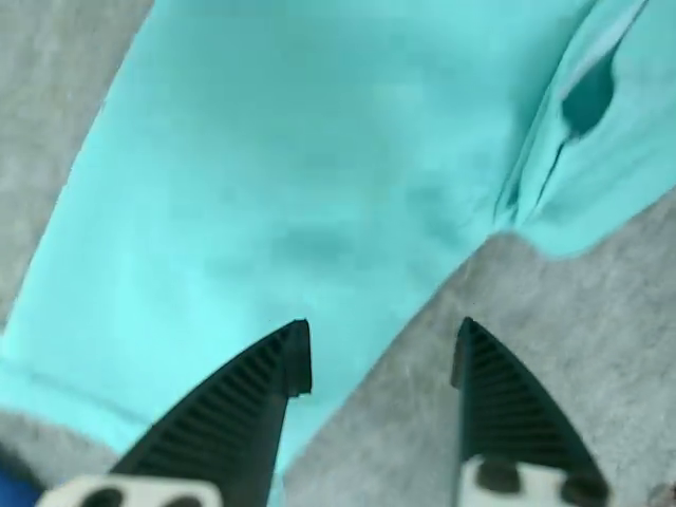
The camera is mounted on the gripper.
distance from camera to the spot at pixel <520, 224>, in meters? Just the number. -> 0.192
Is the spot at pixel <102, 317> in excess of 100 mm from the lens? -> Yes
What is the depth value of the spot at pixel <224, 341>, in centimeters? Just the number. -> 21.8
